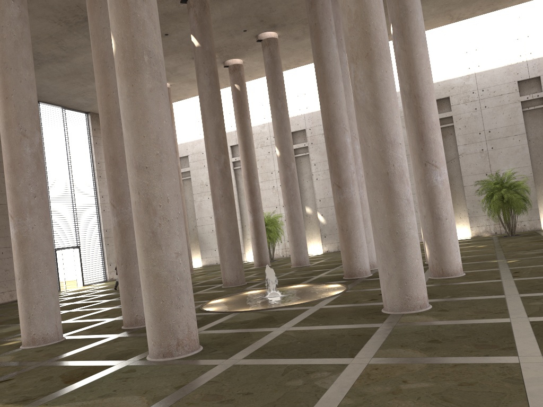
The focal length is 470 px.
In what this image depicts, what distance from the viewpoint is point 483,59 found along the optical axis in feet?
77.7

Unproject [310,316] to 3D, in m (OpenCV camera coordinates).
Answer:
(0.75, 2.18, 9.08)

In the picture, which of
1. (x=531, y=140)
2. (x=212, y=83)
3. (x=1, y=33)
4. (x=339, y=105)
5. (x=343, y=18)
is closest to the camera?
(x=343, y=18)

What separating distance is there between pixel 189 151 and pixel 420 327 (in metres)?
25.7

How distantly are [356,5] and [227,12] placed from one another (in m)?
11.3

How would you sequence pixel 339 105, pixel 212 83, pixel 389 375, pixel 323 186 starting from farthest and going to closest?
pixel 323 186 > pixel 212 83 > pixel 339 105 > pixel 389 375

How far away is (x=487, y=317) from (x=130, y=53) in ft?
22.5

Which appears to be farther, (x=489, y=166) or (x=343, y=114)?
(x=489, y=166)

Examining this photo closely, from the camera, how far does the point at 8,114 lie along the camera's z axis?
1000 cm

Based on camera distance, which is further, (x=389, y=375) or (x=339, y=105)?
(x=339, y=105)

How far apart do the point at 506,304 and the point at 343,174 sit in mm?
7019

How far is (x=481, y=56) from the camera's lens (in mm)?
23716

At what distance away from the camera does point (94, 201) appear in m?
28.7

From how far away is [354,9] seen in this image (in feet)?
28.0

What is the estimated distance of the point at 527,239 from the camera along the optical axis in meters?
18.7

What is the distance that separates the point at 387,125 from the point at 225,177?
28.9 ft

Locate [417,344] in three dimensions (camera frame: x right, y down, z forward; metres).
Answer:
(1.92, 1.85, 6.19)

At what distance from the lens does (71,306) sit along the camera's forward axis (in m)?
16.8

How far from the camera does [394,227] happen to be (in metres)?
8.26

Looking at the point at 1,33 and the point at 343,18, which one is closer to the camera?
the point at 343,18

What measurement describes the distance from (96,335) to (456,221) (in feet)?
64.4

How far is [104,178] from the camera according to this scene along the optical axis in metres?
29.4

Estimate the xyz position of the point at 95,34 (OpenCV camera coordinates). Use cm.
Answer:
(-405, -389, 1083)
